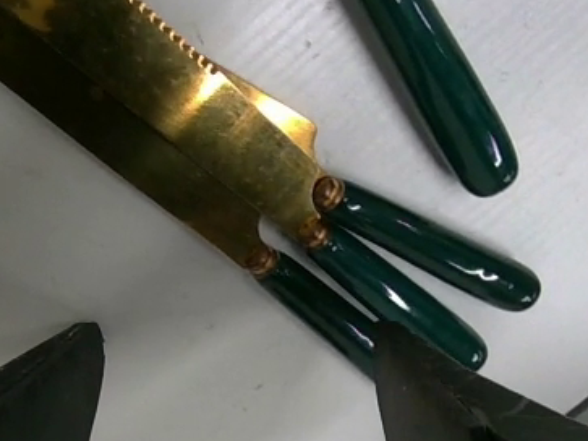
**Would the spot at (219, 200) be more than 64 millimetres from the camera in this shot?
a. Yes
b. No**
a. Yes

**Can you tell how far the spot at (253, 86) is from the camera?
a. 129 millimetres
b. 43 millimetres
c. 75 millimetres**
a. 129 millimetres

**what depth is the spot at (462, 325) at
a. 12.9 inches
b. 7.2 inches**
b. 7.2 inches

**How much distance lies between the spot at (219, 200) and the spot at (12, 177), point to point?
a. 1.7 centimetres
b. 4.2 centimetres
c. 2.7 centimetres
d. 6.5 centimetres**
b. 4.2 centimetres

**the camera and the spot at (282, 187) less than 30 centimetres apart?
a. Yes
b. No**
a. Yes

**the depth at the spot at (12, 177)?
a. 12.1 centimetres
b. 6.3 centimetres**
a. 12.1 centimetres

